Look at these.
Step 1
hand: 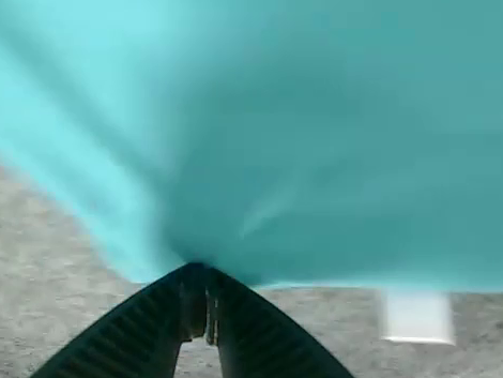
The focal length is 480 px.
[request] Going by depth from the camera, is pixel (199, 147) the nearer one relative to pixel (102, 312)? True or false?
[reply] True
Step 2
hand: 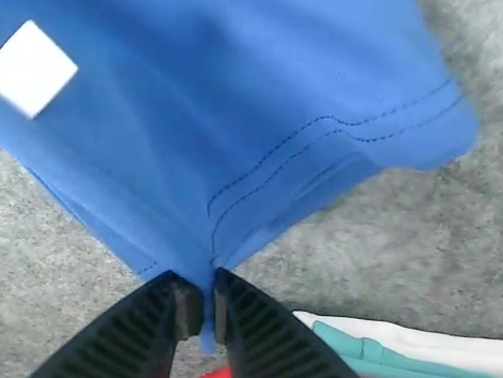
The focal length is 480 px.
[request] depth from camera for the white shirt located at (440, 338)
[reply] 0.202 m
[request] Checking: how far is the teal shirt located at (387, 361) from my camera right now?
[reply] 0.179 m
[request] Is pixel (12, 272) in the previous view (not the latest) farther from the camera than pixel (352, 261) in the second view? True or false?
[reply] False
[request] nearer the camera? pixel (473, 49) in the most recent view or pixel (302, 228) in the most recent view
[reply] Pixel (473, 49) in the most recent view
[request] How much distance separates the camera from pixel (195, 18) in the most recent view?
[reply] 0.149 m
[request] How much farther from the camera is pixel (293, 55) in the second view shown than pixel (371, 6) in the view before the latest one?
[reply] 0.057 m
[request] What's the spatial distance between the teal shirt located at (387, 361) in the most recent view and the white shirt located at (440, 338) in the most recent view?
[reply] 0.036 m
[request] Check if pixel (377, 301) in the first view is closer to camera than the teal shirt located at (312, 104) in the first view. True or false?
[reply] False
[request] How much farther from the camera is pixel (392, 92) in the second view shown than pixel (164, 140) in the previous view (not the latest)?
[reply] 0.033 m
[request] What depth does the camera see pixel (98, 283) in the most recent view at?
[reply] 0.208 m
